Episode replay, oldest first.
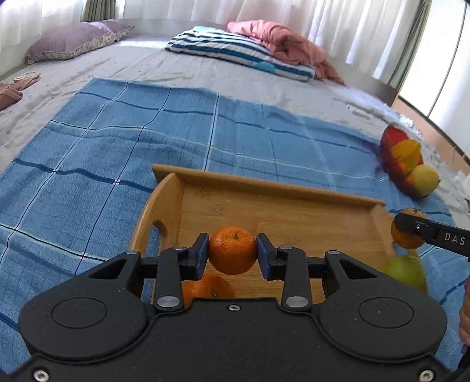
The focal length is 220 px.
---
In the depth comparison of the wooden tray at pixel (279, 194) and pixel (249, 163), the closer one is the wooden tray at pixel (279, 194).
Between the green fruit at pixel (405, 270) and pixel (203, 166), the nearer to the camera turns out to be the green fruit at pixel (405, 270).
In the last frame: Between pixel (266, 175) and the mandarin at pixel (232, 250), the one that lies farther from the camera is pixel (266, 175).
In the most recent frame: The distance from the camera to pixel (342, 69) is 1.333 m.
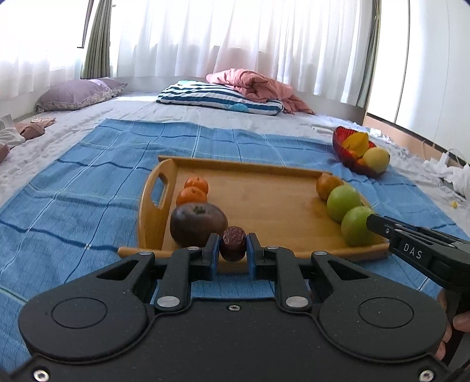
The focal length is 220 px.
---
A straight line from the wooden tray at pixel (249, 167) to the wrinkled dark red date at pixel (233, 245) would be 0.311 m long.
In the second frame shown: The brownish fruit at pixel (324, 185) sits 0.365 m from the camera.
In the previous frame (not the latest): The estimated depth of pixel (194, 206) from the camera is 0.246 m.
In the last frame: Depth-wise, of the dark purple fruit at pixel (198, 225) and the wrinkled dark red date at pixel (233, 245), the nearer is the wrinkled dark red date.
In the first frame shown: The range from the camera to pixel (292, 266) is 0.083 m.
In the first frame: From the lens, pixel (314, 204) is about 0.292 m away.
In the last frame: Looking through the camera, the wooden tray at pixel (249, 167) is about 0.436 m away.
